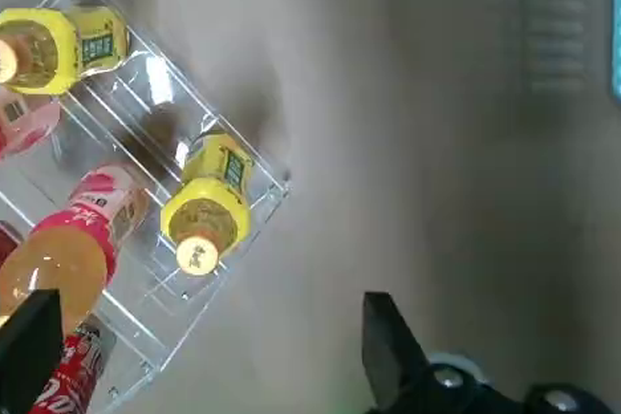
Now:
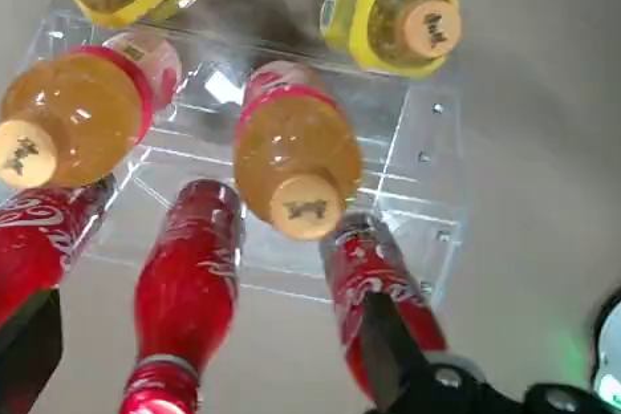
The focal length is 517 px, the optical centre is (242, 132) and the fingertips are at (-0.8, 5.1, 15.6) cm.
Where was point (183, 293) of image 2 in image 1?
out of view
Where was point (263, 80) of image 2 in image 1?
[97, 184]
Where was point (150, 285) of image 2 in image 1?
out of view
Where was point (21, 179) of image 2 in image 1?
out of view
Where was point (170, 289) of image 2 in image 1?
out of view
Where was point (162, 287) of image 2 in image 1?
out of view
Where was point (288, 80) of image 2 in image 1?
[108, 201]
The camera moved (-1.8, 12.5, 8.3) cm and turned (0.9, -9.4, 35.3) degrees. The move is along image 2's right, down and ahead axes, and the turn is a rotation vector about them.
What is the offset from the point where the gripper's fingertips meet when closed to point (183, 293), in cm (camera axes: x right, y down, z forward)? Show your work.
Match in image 1: out of view, so can't triangulate
Estimated depth ≈ 23.1 cm
Right of the camera = (x - centre x) × depth / focal length = (183 - 242) × 23.1 / 517 = -2.6 cm
Down from the camera = (y - centre y) × depth / focal length = (293 - 132) × 23.1 / 517 = 7.2 cm
Offset = (right, down, depth) - fingertips = (-2.6, 7.2, 23.1) - (-0.8, 5.1, 15.6) = (-1.8, 2.1, 7.5) cm
Between the fingers? no
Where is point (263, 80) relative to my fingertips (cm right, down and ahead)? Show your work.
Match in image 1: (97, 184)
Lens distortion: small
Corrected for the turn = (97, 184) rotated by (-0.9, 9.4, -35.3) degrees = (237, 238)
Disparity in y = 238 - 80 = 158 px
Pixels from centre = 238 - 132 = 106 px
Depth = (focal length × move down - pixels from centre × move ahead) / disparity = (517 × 12.5 - 106 × 8.3) / 158 = (6462.5 - 879.8) / 158 = 5582.7 / 158 = 35.3 cm
Right of the camera = (x - centre x) × depth / focal length = (263 - 242) × 35.3 / 517 = 1.4 cm
Down from the camera = (y - centre y) × depth / focal length = (80 - 132) × 35.3 / 517 = -3.6 cm
Offset = (right, down, depth) - fingertips = (1.4, -3.6, 35.3) - (-0.8, 5.1, 15.6) = (2.2, -8.7, 19.7) cm
Between the fingers? no
